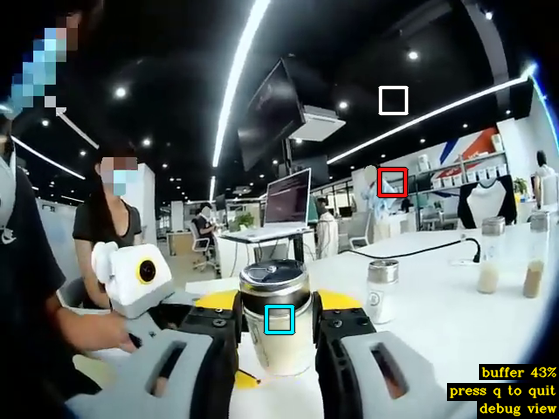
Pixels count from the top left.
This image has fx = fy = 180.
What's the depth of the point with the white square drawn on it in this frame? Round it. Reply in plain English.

The z-distance from the camera to the point with the white square drawn on it is 9 ft.

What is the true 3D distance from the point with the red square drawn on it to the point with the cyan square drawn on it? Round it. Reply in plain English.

The estimated distance from the point with the cyan square drawn on it to the point with the red square drawn on it is 20 ft.

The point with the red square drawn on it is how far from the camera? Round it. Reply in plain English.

Seen from the camera, the point with the red square drawn on it lies at a depth of 16 ft.

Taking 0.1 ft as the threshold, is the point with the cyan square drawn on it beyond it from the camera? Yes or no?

yes

